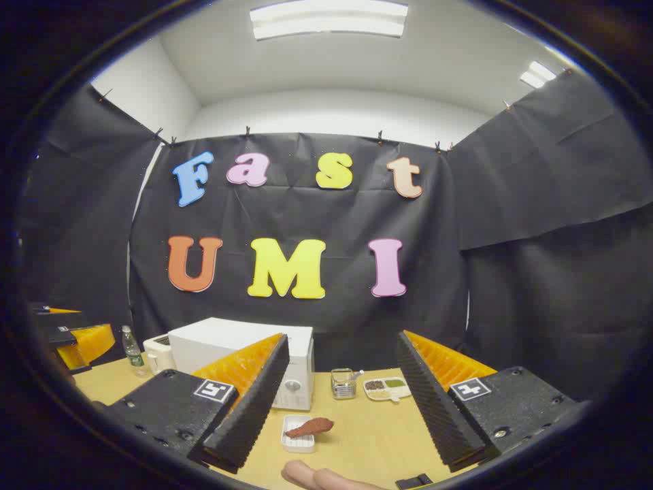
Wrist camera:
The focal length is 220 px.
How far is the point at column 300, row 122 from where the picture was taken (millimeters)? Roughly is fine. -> 1362
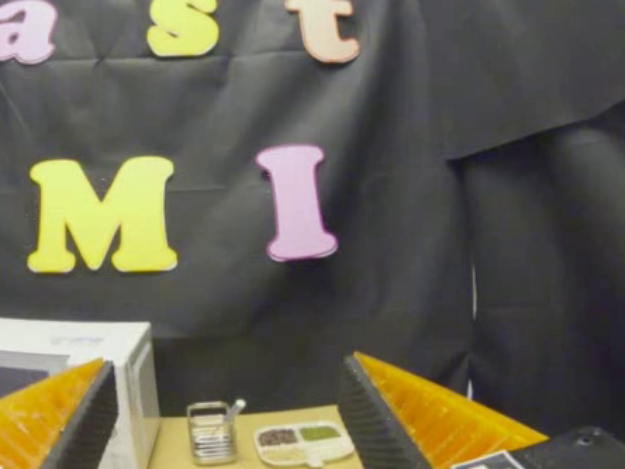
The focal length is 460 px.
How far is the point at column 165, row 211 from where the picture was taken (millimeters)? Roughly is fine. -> 1003
